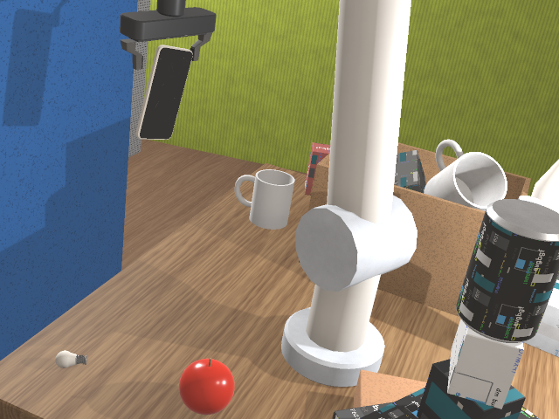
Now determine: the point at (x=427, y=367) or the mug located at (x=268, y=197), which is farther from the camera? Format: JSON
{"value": "mug located at (x=268, y=197)"}
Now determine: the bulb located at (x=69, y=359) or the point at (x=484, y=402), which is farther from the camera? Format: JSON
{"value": "bulb located at (x=69, y=359)"}
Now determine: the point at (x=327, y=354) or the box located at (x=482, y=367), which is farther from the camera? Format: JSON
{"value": "point at (x=327, y=354)"}
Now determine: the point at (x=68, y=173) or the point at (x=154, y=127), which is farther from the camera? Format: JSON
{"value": "point at (x=68, y=173)"}
